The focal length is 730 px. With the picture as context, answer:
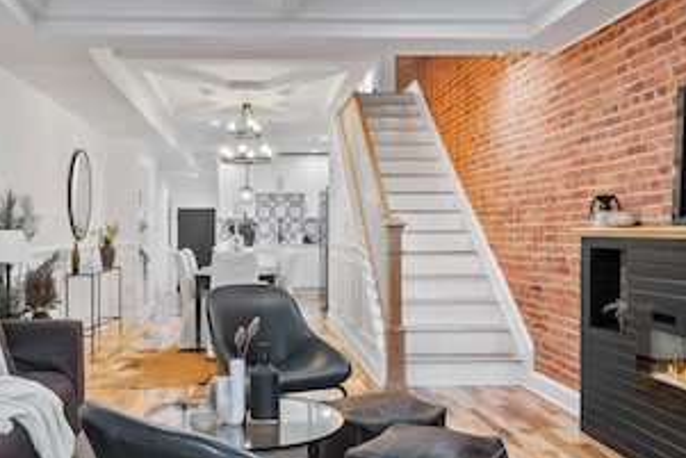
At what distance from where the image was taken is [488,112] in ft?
21.6

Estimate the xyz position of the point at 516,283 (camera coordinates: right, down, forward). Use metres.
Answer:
(1.36, 0.44, 5.90)

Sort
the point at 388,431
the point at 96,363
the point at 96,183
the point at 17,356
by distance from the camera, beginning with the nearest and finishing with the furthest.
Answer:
the point at 388,431 → the point at 17,356 → the point at 96,363 → the point at 96,183

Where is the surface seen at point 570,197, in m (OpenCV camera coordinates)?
(1.51, -0.21, 5.00)

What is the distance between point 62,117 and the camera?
22.7 ft

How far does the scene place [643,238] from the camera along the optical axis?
373cm

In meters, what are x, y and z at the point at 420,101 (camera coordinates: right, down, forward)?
(0.87, -1.47, 8.61)

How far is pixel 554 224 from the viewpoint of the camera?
17.1 feet

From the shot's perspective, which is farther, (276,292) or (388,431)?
(276,292)

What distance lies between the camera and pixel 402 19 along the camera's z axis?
462cm

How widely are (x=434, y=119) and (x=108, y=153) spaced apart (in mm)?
4037

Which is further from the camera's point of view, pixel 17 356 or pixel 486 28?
pixel 486 28

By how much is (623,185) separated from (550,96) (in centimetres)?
125

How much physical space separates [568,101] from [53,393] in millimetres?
3758

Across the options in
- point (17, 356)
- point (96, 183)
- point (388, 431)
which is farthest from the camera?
point (96, 183)

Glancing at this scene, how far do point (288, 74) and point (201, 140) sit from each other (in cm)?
472

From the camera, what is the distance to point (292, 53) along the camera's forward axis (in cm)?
508

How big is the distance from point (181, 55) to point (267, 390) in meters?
3.07

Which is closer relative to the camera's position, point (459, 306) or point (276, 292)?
point (276, 292)

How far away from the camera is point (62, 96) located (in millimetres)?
6316

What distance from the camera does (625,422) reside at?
387 cm

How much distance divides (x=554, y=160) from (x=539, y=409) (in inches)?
67.7

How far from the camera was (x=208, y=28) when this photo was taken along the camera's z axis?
450cm
